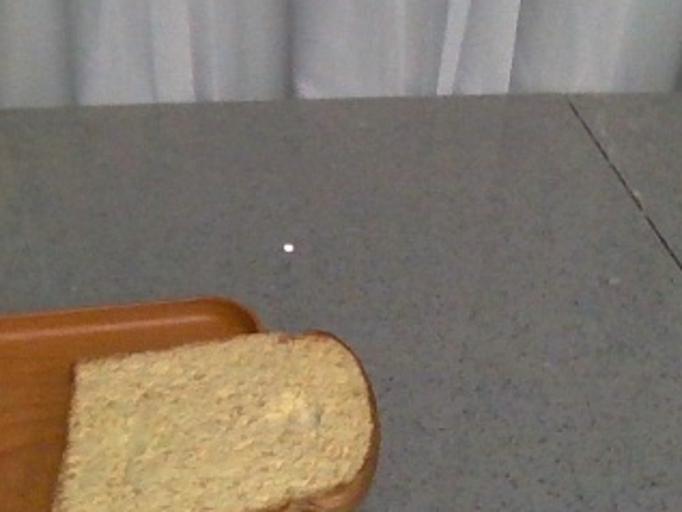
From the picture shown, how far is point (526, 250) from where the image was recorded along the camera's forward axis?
1.800 feet

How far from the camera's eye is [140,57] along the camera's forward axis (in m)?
0.682

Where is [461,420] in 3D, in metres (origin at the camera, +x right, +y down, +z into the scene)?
(0.058, 0.080, 0.428)

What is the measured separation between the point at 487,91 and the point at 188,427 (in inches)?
17.38

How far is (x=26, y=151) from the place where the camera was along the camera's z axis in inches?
24.95

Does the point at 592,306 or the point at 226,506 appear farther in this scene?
the point at 592,306

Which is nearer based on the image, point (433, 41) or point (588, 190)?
point (588, 190)

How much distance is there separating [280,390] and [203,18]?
1.269ft

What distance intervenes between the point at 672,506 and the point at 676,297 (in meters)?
0.159

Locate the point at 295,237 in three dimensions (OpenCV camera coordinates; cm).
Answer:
(-3.0, -1.2, 55.2)

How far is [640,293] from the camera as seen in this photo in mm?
517

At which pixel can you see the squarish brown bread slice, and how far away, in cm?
(207, 450), 37.0 cm

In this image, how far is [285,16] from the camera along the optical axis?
27.09 inches

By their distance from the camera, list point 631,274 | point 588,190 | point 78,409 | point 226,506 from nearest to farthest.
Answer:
point 226,506
point 78,409
point 631,274
point 588,190

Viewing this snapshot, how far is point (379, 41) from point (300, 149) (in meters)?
0.113

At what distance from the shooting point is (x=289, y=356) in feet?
1.358

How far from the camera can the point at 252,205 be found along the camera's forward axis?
1.908 ft

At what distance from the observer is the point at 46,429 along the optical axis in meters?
0.410
